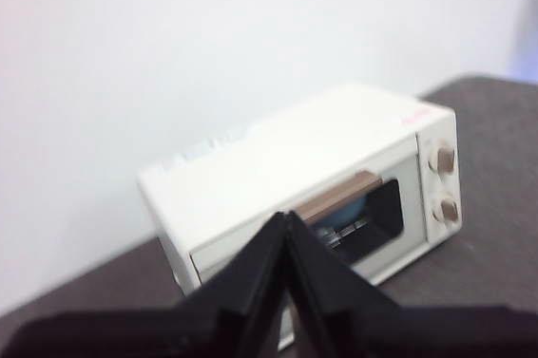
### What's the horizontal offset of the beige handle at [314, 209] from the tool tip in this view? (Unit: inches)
right by 1.1 in

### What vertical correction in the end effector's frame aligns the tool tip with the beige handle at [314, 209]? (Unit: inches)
down by 5.8 in

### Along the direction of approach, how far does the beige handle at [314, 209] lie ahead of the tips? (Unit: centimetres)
about 27.4 cm

